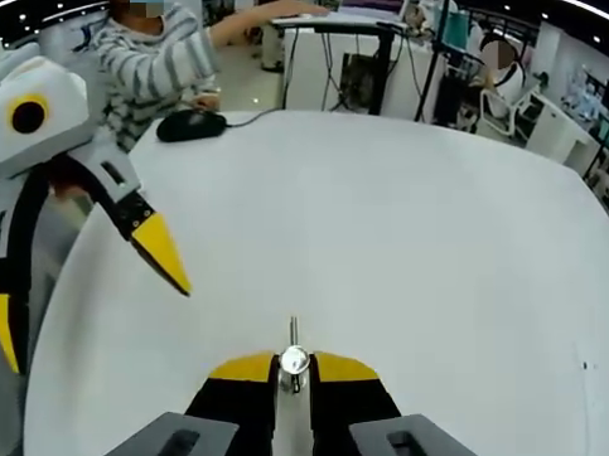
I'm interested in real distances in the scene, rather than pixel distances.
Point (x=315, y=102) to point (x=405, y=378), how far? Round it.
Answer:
1.93 metres
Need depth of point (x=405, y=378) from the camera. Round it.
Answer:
0.16 metres
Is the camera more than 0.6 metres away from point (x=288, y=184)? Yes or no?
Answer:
no
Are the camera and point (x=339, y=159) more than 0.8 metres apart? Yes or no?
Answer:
no
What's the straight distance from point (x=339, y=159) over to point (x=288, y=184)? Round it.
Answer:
0.09 metres
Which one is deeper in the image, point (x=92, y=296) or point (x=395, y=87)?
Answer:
point (x=395, y=87)
